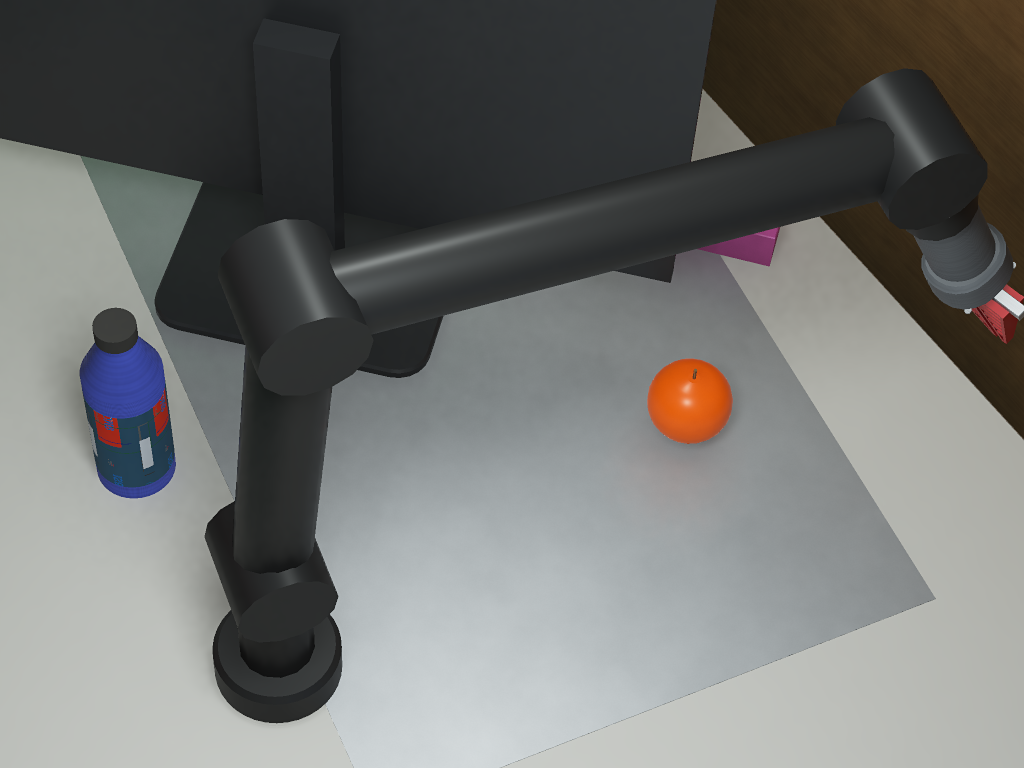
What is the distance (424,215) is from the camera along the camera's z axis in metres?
1.75

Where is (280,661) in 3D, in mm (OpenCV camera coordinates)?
(-156, 187, 1579)

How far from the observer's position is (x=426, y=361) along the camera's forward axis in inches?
70.65

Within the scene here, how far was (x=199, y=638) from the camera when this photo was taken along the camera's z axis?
1.65m

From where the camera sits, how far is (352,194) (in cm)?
175.3

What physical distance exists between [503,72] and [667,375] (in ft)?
0.90

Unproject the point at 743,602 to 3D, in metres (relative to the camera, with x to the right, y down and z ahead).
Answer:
(0.167, 0.158, 1.689)

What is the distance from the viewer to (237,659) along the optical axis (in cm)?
160.4

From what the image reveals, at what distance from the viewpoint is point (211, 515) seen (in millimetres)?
1713

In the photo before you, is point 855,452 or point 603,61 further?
point 855,452

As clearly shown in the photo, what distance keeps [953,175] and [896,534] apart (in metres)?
0.39

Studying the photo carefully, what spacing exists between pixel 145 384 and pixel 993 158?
82.8cm

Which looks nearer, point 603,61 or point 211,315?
point 603,61

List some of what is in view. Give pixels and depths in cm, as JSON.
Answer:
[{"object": "monitor", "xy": [354, 115], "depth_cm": 168.1}]

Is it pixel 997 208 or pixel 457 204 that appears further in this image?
pixel 997 208

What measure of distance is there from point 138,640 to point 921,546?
0.57 m

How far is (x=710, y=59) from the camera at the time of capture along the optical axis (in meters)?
2.42

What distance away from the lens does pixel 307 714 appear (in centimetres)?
161.4
